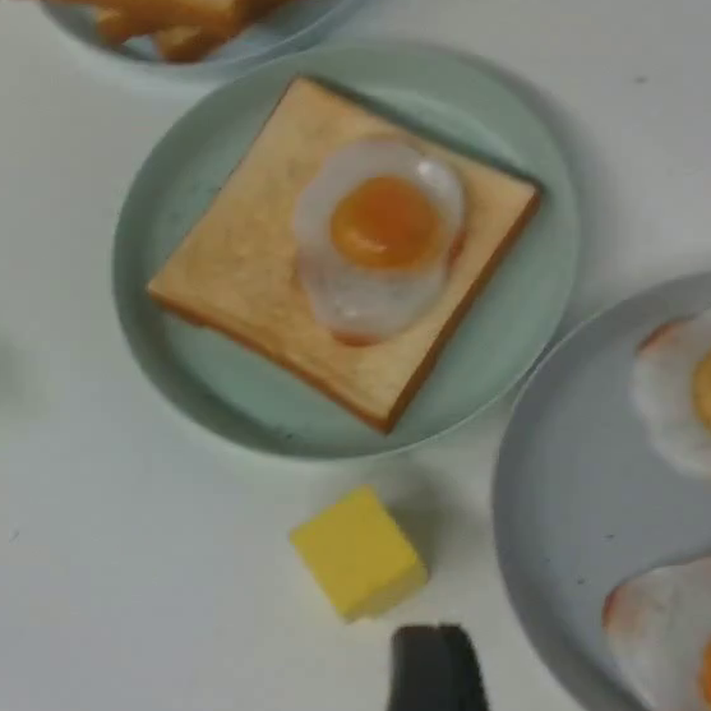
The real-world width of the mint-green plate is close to 18.8 cm.
